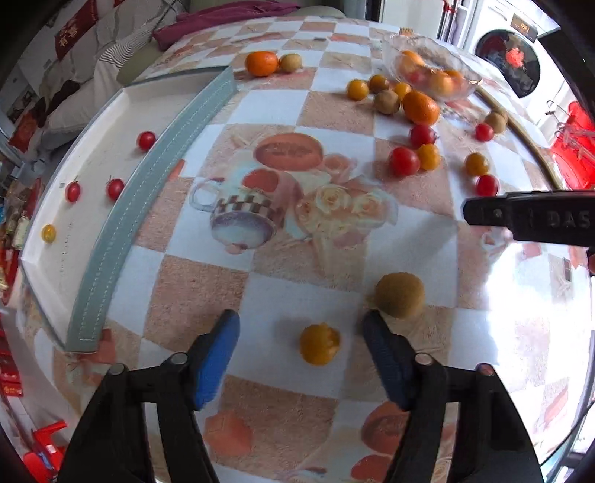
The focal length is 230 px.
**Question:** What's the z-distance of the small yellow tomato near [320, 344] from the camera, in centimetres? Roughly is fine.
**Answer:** 10 cm.

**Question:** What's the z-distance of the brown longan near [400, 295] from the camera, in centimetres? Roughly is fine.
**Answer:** 11 cm.

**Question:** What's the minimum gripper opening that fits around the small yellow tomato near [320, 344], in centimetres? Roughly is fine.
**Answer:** 2 cm.

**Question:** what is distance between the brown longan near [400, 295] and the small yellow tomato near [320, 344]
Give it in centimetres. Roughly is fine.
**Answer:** 5 cm.

